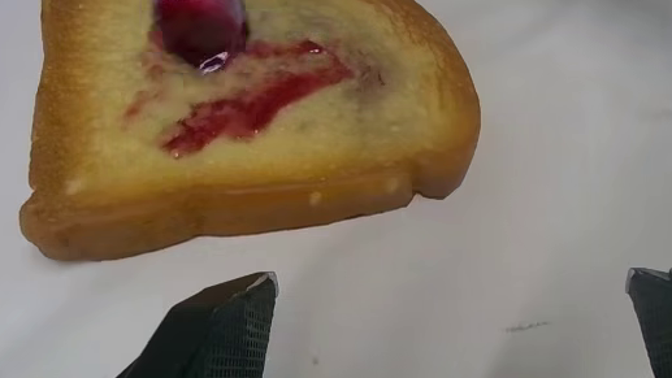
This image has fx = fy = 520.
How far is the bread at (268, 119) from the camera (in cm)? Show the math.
Real span ≈ 13.2 cm
Edges: (35, 106), (479, 131)
Span in the image = sqrt((479 - 35)^2 + (131 - 106)^2) = 445 px
Distance = focal length * real span / span in the image = 520 * 13.2 / 445 = 15.4 cm
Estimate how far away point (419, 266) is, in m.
0.158
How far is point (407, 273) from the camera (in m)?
0.156
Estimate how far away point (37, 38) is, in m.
0.176
